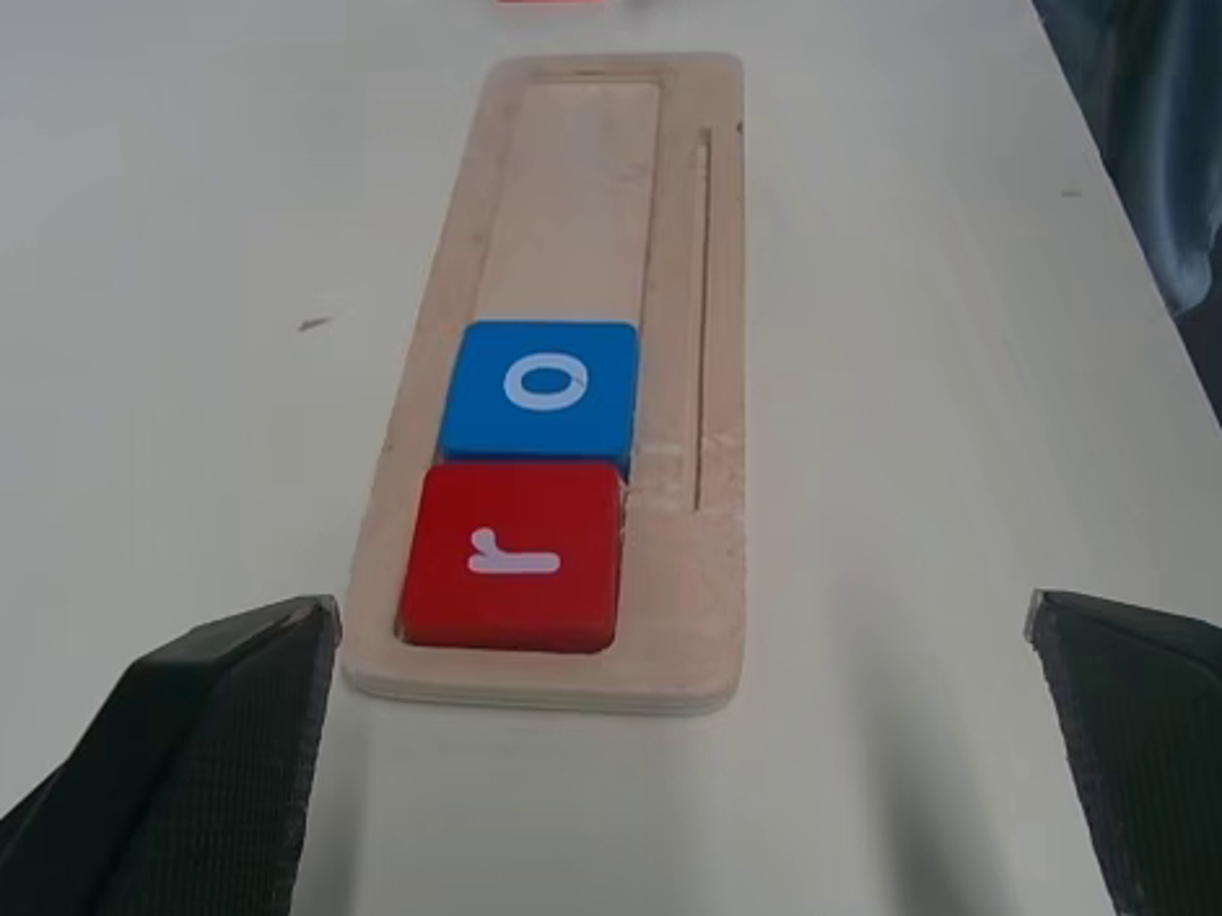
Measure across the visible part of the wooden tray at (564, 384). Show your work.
Physical span ≈ 5.4 cm
Edge pixels: (400, 384), (743, 384)
Apparent span = 743 - 400 = 343 px
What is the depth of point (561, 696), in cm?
13.1
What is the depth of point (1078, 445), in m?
0.16
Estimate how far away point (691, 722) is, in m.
0.13
